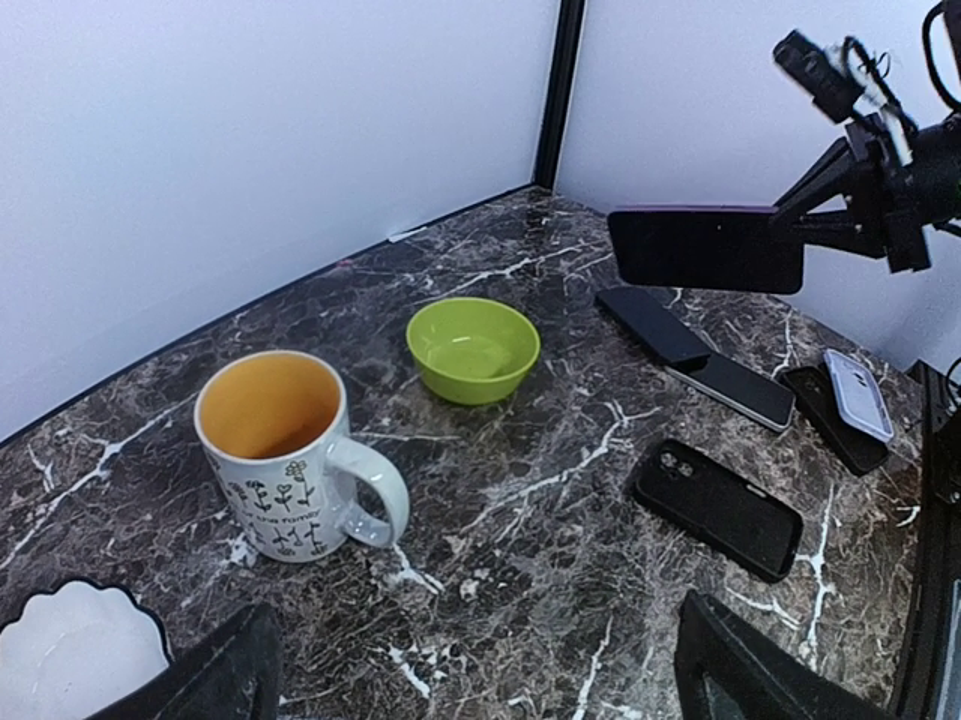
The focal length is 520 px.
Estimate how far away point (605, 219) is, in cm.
77.3
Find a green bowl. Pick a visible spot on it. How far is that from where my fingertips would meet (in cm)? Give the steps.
Where the fingertips would meet: pixel (480, 635), depth ≈ 9.2 cm
Green bowl: pixel (475, 345), depth ≈ 48.3 cm
Ahead = object depth − fingertip depth = 48.3 − 9.2 = 39.1 cm
Right of the fingertips ≈ 0.4 cm
Down from the fingertips ≈ -7.0 cm
Straight-line distance = √(ahead² + right² + down²) = √(39.1² + 0.4² + (-7.0)²) = 39.7 cm
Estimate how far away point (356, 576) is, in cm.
31.8
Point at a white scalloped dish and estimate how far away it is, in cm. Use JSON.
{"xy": [81, 648], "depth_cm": 23.1}
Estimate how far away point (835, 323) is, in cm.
66.4
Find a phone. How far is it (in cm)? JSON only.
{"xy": [679, 483], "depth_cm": 39.4}
